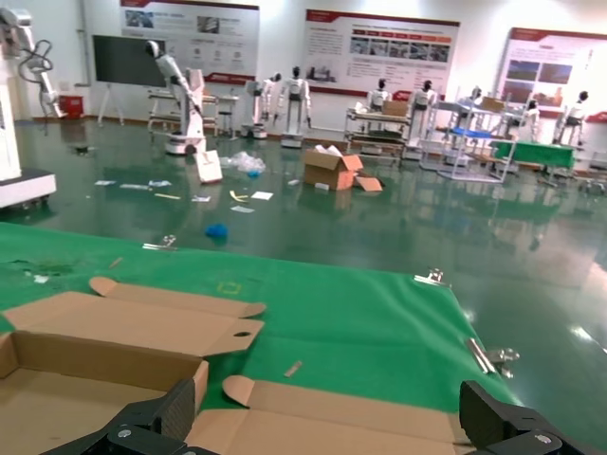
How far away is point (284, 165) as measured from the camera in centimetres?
550.6

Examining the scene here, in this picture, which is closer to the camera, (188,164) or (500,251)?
(500,251)

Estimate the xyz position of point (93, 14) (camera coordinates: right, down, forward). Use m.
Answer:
(-3.867, -3.931, 6.696)

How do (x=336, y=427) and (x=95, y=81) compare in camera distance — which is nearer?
(x=336, y=427)

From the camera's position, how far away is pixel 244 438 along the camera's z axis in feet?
1.23

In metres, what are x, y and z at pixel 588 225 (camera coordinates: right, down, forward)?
(3.042, -0.053, 3.949)

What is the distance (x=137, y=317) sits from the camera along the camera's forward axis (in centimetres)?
55.2

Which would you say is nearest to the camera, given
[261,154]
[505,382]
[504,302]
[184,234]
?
[505,382]

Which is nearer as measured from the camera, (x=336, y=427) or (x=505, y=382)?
(x=336, y=427)

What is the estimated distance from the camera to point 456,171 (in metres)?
5.66

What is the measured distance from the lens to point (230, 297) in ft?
2.17

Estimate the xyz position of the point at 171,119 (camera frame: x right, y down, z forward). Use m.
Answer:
(-2.342, -1.922, 6.454)

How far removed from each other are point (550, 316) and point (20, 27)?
385.5 centimetres

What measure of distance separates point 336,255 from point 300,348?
7.155ft

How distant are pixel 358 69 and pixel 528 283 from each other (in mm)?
4911

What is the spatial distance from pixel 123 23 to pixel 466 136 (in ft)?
20.77

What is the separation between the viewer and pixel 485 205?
4.29m

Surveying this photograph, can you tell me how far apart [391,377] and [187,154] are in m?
5.44

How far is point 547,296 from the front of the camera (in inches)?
92.30

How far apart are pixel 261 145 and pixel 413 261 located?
4.73m

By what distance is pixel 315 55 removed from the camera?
632.7cm

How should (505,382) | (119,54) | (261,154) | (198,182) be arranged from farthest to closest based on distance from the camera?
(119,54), (261,154), (198,182), (505,382)

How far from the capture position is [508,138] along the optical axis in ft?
18.18
